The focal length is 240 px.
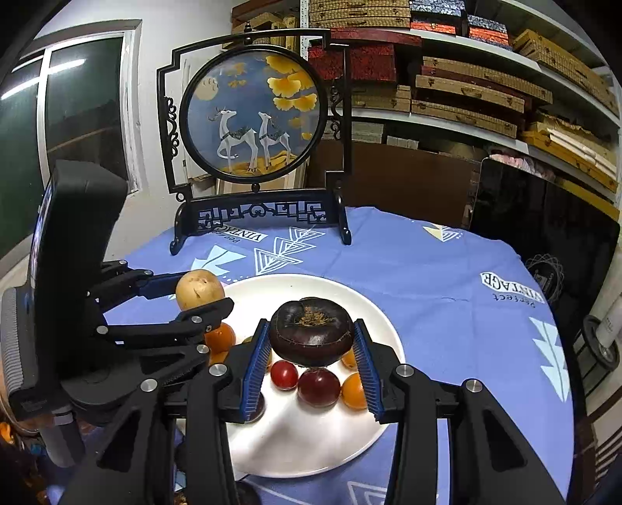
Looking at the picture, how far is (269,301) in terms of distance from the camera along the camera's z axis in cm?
31.7

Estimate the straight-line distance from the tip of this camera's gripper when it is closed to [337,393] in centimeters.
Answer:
10.2

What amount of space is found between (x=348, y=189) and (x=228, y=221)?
0.81 metres

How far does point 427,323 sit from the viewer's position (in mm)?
290

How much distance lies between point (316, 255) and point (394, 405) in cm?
38.7

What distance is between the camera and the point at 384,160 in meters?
1.03

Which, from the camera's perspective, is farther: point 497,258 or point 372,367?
point 497,258

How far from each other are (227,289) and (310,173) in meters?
1.07

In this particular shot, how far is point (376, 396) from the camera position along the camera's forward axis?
67 mm

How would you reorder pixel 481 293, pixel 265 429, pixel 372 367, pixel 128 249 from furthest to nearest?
pixel 128 249
pixel 481 293
pixel 265 429
pixel 372 367

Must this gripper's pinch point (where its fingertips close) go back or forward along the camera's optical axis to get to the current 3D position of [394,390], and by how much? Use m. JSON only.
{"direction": "back", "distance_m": 0.062}

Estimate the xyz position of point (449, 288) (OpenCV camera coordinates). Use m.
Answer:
(0.222, 0.038, 0.343)

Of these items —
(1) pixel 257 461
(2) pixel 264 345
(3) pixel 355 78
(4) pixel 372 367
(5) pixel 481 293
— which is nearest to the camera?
(4) pixel 372 367

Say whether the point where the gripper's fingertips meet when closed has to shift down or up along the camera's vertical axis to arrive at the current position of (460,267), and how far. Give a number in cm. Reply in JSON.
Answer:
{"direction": "up", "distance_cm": 3.1}

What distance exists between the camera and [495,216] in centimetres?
81.5

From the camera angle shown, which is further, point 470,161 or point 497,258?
point 470,161

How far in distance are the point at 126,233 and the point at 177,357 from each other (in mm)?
1373

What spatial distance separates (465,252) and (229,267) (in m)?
0.48

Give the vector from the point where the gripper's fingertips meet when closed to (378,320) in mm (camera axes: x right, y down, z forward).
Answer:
(75, 28, 137)

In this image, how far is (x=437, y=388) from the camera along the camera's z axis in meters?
0.07

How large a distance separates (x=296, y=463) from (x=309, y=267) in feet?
1.02

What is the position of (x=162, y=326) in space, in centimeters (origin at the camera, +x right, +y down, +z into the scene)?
(-8.5, 3.5, 11.3)

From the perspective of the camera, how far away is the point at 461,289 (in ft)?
1.10

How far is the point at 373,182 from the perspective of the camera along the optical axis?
1107mm

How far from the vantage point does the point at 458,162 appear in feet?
2.81

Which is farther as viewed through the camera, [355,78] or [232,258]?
[355,78]

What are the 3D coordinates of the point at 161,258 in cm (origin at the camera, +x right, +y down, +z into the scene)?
(-32.3, -1.3, 43.9)
